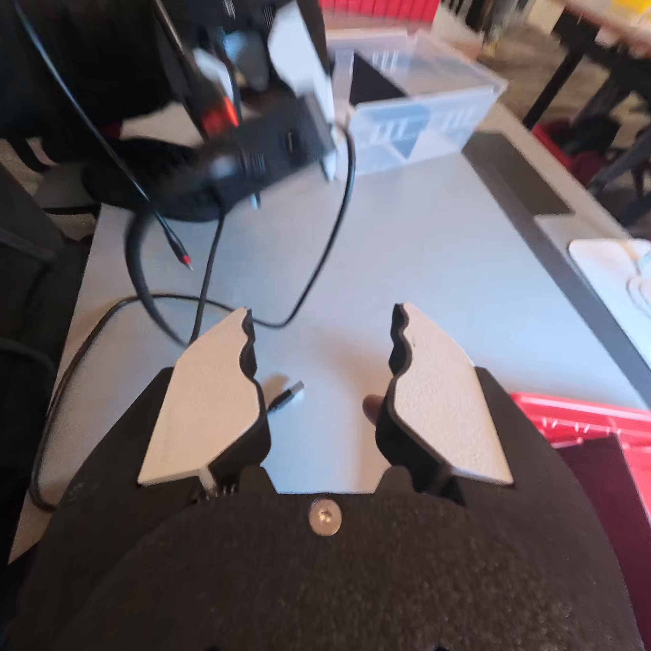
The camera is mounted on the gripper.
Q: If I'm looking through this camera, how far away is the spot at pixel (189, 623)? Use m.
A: 0.04
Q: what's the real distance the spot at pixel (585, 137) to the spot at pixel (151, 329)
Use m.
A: 2.39
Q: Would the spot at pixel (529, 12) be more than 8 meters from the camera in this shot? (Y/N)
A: N
